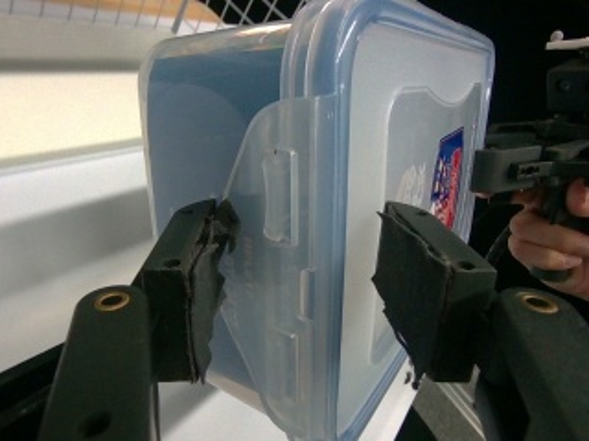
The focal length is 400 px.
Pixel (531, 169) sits 22.5 cm from the camera.
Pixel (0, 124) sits 24.8 cm from the camera.
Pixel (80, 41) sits 35.2 cm from the camera.
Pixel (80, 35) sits 35.7 cm from the camera.
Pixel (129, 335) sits 6.1 cm from the camera.
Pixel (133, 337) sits 6.0 cm from the camera.
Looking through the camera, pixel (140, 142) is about 32.6 cm away.
